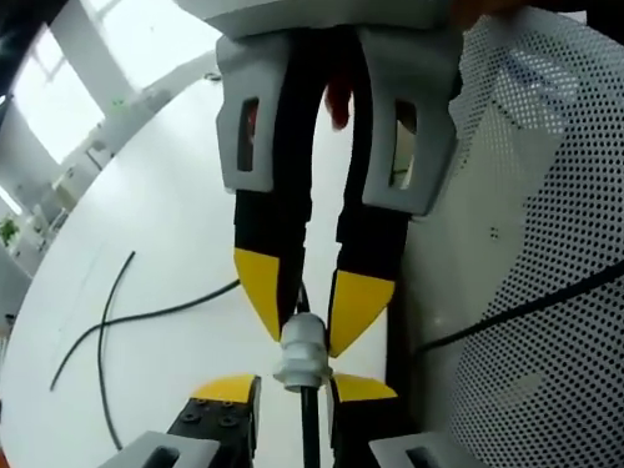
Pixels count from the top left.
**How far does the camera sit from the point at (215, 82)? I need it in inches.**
About 45.7 in from the camera.

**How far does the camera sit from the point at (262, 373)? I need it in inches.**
About 7.9 in from the camera.

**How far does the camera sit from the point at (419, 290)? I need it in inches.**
About 8.7 in from the camera.

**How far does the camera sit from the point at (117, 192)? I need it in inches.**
About 23.8 in from the camera.

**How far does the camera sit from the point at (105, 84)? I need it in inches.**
About 66.7 in from the camera.

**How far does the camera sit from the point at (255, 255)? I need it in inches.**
About 3.8 in from the camera.

